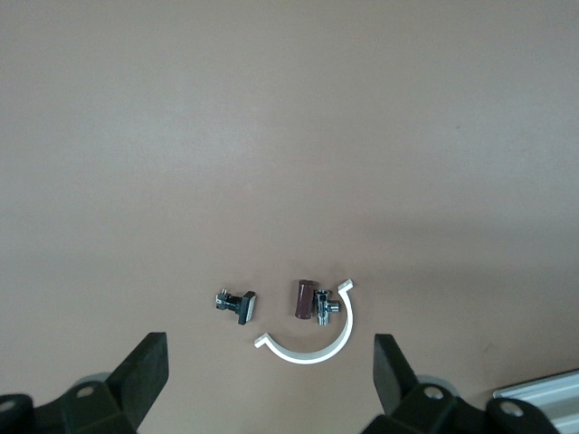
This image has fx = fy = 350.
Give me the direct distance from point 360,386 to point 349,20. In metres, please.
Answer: 0.61 m
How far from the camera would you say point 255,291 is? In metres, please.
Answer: 0.61 m
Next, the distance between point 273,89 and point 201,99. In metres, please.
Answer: 0.12 m
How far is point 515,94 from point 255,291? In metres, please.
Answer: 0.53 m
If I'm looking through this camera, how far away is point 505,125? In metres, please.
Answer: 0.55 m
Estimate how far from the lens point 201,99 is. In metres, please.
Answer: 0.57 m
